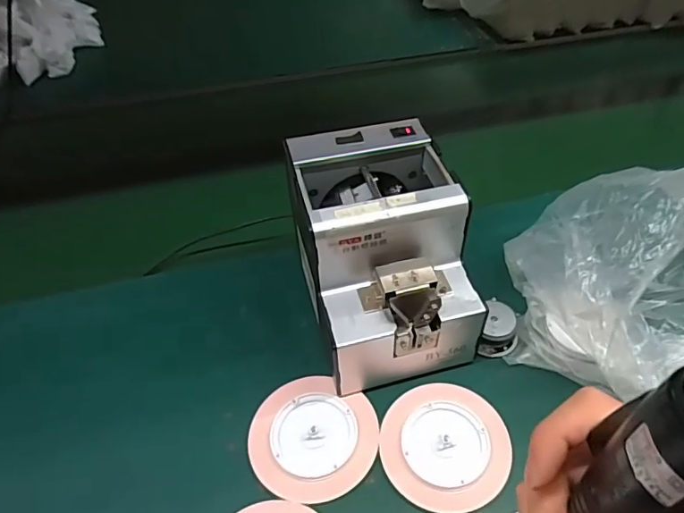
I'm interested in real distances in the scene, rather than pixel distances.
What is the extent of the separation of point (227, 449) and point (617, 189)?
1.218 ft

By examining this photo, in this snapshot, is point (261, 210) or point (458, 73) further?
point (458, 73)

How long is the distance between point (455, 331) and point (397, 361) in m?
0.061

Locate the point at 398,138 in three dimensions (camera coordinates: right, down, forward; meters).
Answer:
(0.049, -0.103, 0.436)

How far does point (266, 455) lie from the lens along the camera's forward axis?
1.306ft

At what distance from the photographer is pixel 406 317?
1.269 ft

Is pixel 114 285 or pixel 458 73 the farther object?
pixel 458 73

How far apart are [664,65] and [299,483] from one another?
109.6cm

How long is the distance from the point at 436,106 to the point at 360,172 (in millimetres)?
606

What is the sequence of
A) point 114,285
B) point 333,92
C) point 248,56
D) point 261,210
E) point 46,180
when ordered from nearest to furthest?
point 114,285, point 261,210, point 46,180, point 333,92, point 248,56

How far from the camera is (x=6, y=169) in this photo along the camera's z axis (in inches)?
29.22

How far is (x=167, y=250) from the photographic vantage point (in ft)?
1.849

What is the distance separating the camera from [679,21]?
0.936 meters

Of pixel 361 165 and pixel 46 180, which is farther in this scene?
pixel 46 180

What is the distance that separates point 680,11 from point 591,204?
31.50 inches

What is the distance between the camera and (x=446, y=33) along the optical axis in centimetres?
93.3

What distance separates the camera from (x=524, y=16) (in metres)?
0.862

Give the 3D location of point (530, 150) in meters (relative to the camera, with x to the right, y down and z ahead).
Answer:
(0.332, -0.186, 0.870)

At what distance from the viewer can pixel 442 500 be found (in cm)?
37.0

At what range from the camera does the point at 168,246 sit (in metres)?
0.566

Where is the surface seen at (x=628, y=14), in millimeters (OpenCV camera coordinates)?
(533, -451, 910)

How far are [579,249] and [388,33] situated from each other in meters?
0.745

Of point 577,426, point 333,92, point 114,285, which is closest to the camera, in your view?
point 577,426
